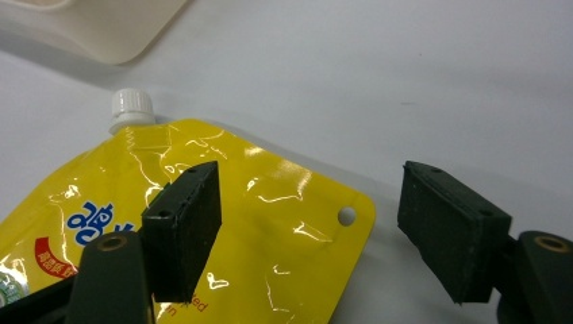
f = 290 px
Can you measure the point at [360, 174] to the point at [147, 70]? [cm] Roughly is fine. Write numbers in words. fifteen centimetres
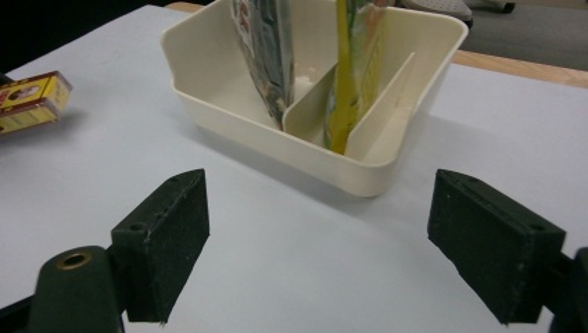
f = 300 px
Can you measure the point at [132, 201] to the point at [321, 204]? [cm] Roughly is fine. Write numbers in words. sixteen centimetres
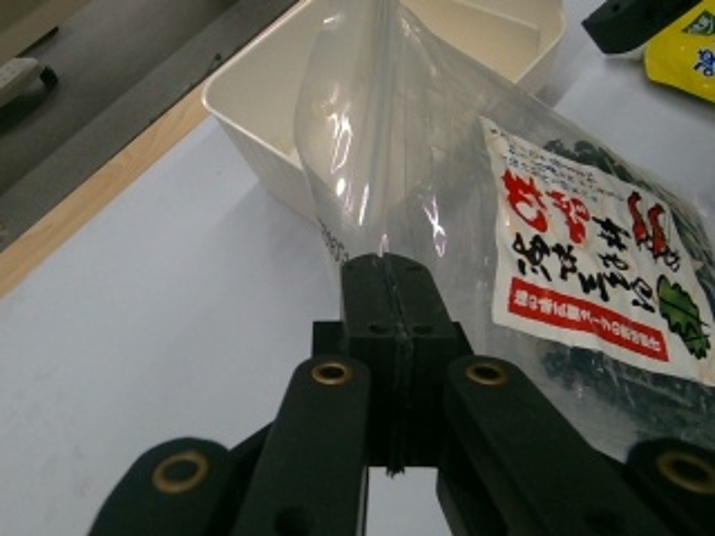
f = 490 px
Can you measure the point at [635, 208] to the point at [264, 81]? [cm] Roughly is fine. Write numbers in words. twenty-five centimetres
